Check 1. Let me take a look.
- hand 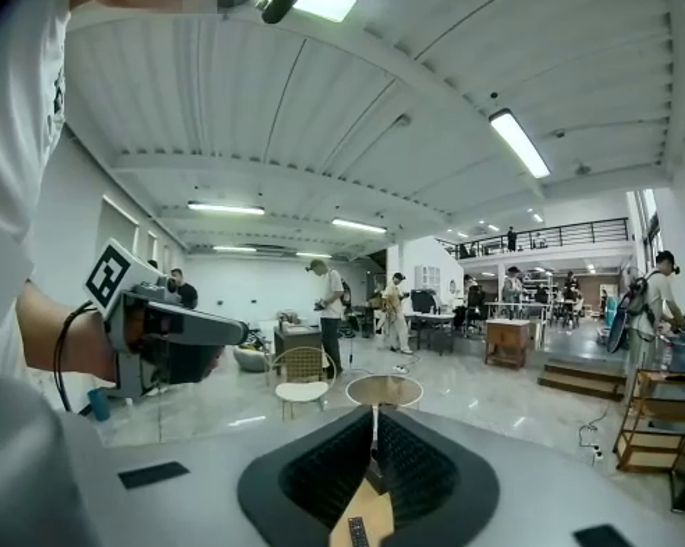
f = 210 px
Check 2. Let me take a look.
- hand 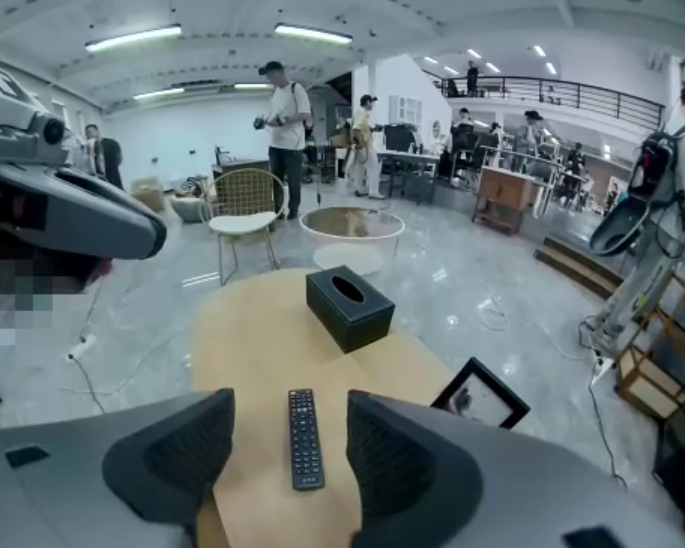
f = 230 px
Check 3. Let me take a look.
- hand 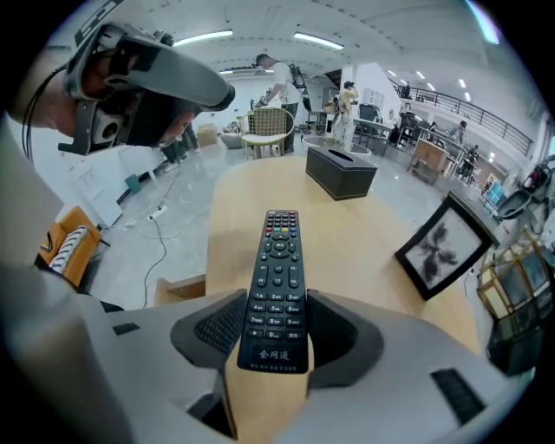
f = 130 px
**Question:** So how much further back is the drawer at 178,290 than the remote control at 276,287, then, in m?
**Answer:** ~0.12 m.

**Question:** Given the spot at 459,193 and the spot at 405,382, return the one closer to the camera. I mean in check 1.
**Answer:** The spot at 405,382.

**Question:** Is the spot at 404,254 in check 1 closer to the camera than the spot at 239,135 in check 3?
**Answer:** No.

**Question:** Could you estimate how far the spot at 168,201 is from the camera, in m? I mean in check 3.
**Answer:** ~1.15 m.

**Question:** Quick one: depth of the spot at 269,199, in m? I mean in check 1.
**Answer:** ~3.76 m.

